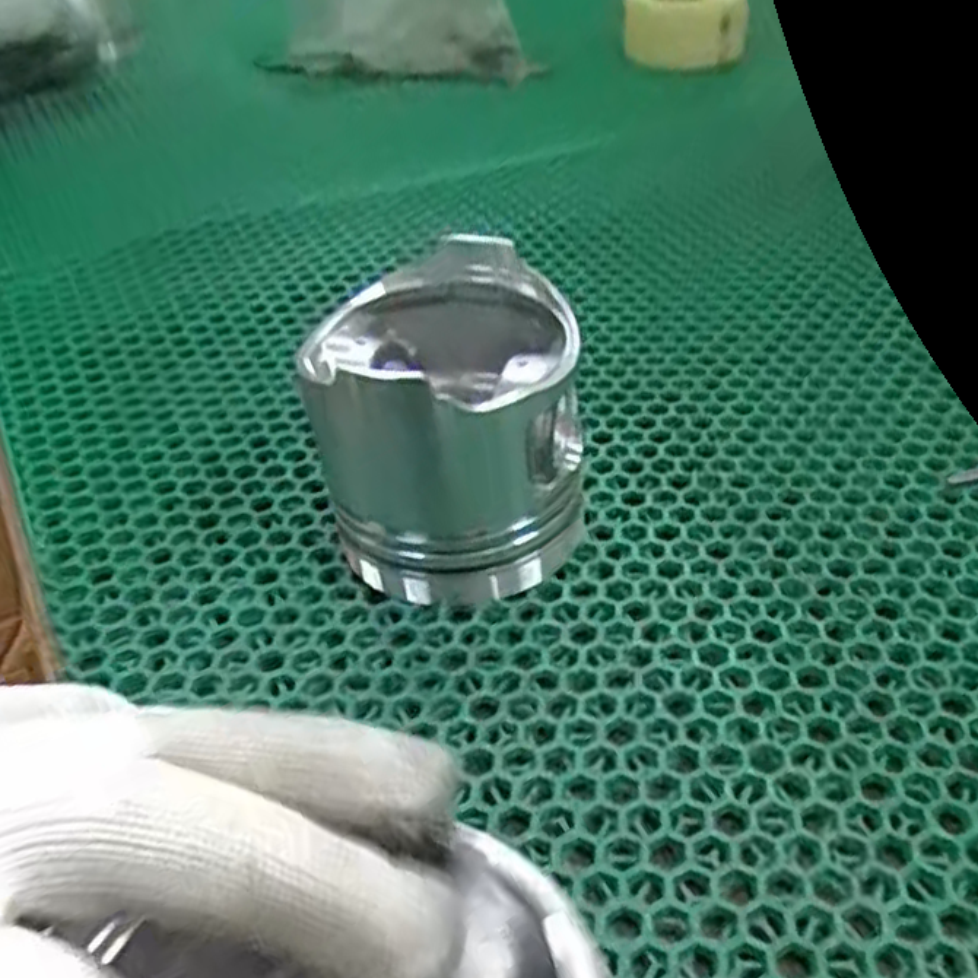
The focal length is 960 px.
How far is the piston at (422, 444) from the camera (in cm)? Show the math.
Edge pixels: (448, 234), (448, 606)
Real span: about 12.8 cm
Apparent span = 606 - 234 = 372 px
Distance from the camera = focal length * real span / apparent span = 960 * 12.8 / 372 = 33.0 cm
